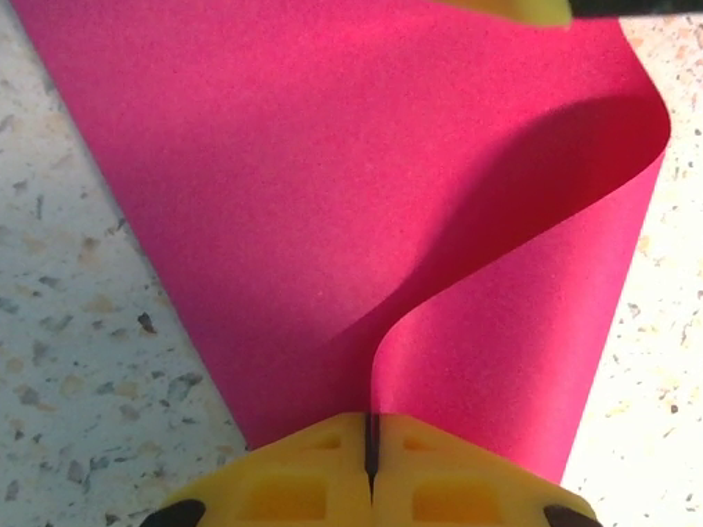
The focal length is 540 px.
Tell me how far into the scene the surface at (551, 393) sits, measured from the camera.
Around 10.6 centimetres.
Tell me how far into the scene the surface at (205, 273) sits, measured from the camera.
Around 8.8 centimetres.
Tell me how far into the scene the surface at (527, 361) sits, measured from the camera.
Around 10.3 centimetres.
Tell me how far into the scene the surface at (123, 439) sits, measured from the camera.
Around 8.8 centimetres.
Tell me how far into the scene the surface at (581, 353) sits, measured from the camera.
Around 10.7 centimetres.
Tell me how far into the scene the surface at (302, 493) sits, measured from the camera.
Around 7.1 centimetres.
